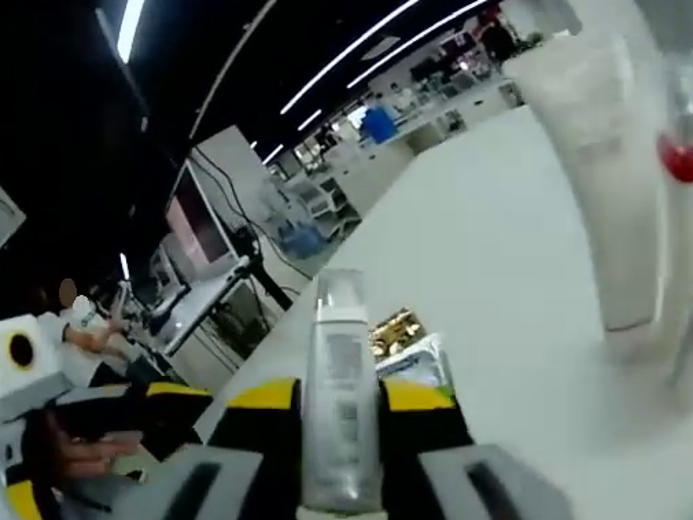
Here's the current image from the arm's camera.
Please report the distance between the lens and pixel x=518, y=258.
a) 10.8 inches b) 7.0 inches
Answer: a
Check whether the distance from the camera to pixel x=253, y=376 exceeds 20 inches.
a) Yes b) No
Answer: b
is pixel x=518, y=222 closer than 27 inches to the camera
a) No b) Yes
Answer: b
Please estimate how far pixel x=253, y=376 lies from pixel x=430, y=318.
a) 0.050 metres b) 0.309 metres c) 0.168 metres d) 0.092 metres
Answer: b
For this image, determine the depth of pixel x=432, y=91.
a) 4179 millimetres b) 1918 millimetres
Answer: a
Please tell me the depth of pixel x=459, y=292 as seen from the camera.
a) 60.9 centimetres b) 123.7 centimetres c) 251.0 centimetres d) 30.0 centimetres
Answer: d
